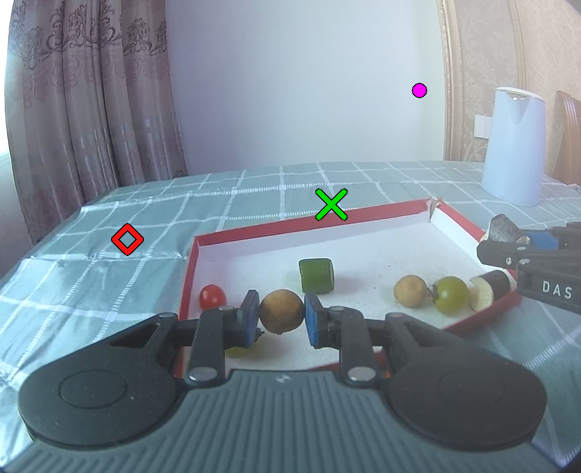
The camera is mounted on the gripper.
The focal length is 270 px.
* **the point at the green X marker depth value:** 0.436 metres
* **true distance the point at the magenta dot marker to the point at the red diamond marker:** 1.131 metres
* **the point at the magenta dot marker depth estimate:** 0.907 metres
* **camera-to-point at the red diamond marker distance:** 0.380 metres
